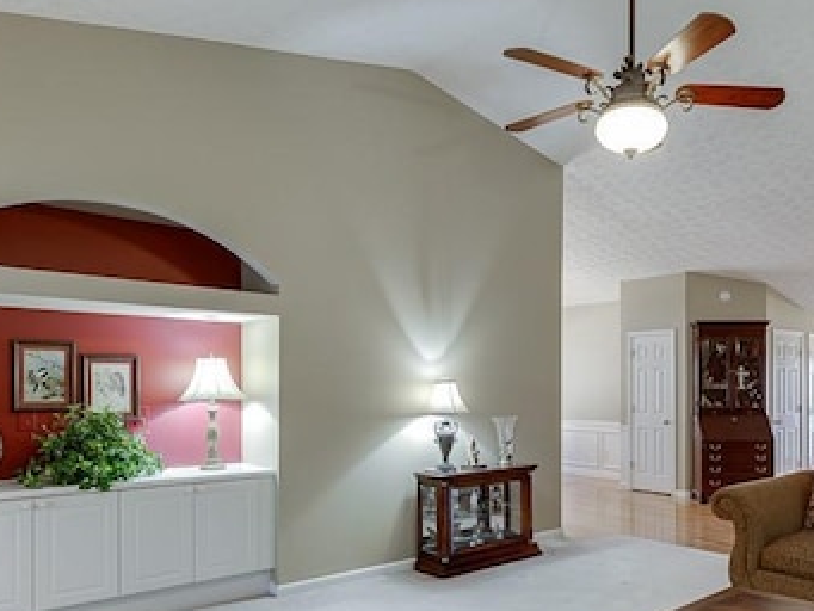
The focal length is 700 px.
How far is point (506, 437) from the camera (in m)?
5.40
